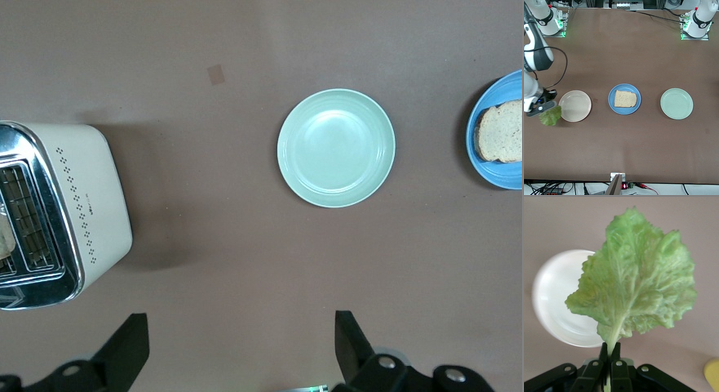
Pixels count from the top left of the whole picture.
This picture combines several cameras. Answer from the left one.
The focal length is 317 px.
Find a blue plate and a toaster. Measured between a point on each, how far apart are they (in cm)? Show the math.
Blue plate: pixel (489, 173), depth: about 54.3 cm
Toaster: pixel (86, 212), depth: about 44.5 cm
Offset across the image: about 64.7 cm
Depth offset = 54.3 - 44.5 = 9.8 cm
Total distance = sqrt(offset across the image^2 + depth offset^2) = sqrt(64.7^2 + 9.8^2) = 65.4 cm
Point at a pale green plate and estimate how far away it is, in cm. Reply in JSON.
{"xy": [336, 147], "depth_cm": 54.7}
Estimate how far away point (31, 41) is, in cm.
52.7
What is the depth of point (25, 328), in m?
0.640
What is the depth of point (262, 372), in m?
0.651
